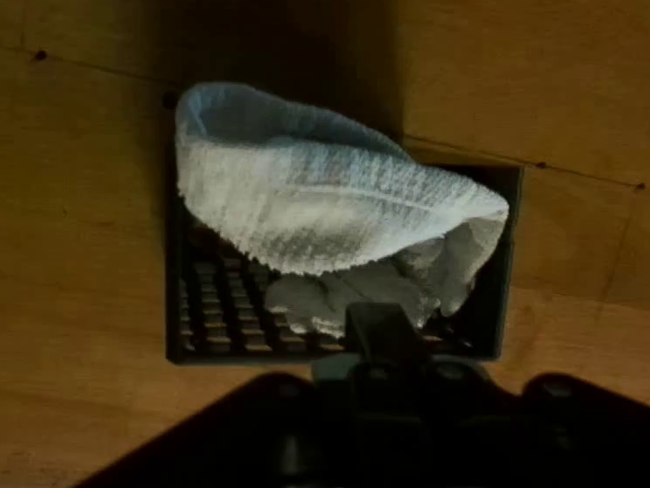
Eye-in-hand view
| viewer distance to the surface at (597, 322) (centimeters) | 43.4 |
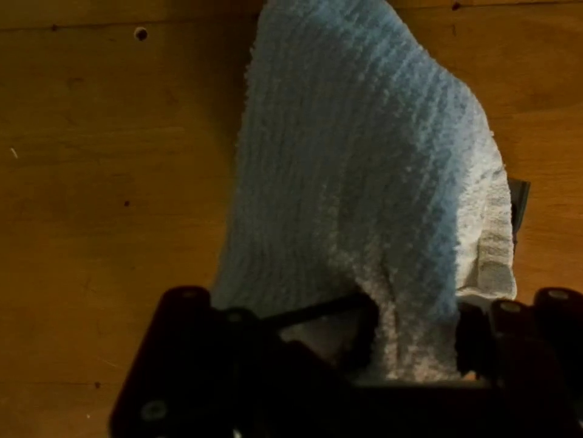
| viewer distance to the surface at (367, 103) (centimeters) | 14.4 |
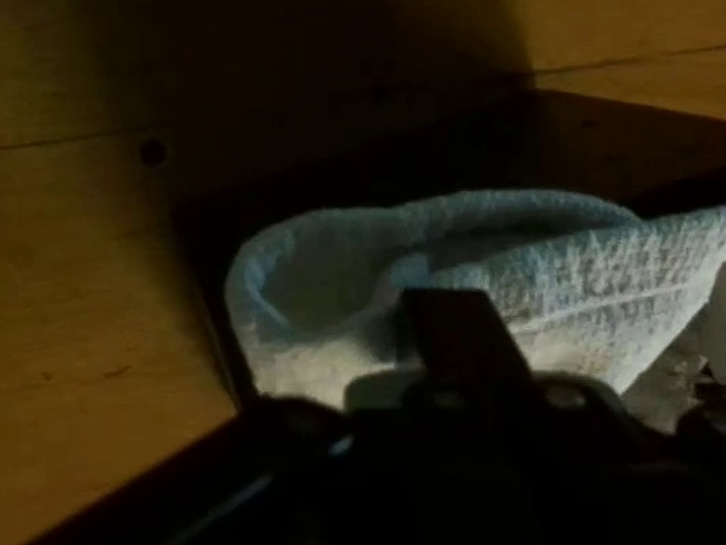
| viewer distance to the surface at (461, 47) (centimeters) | 34.1 |
